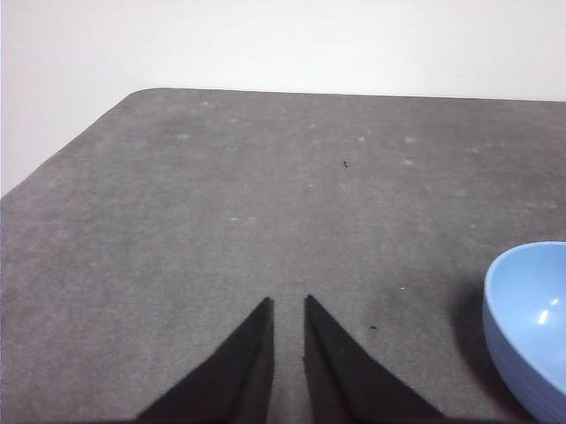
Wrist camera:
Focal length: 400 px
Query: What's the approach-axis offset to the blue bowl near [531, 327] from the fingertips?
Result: Estimated 11.6 centimeters.
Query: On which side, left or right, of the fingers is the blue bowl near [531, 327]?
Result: Right, no doubt.
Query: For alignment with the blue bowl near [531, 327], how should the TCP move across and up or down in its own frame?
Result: The gripper should go 15.6 centimeters right and 9.2 centimeters down.
